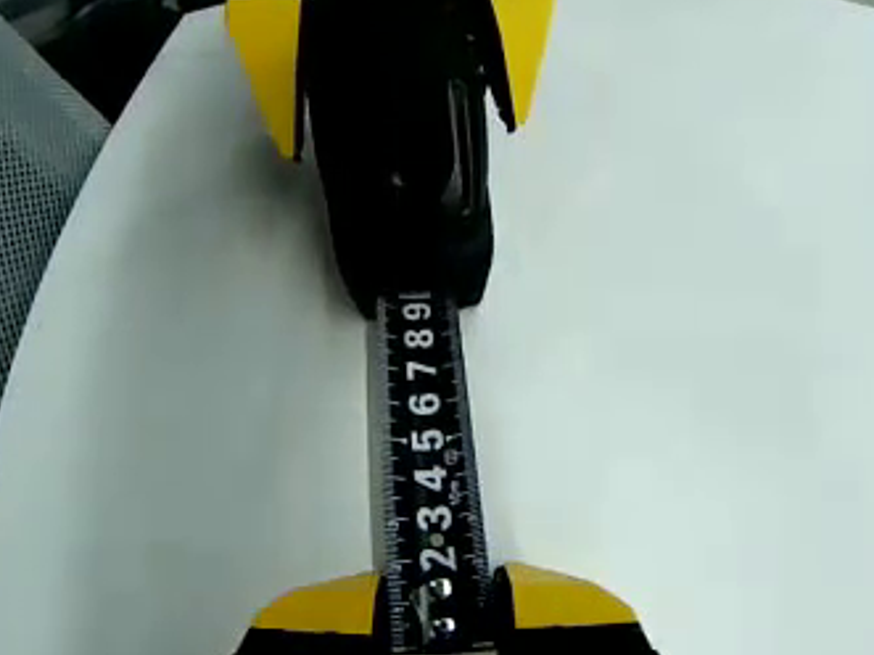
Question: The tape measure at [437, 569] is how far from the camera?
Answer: Around 5 in

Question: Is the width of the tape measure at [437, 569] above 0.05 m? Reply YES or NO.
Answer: NO

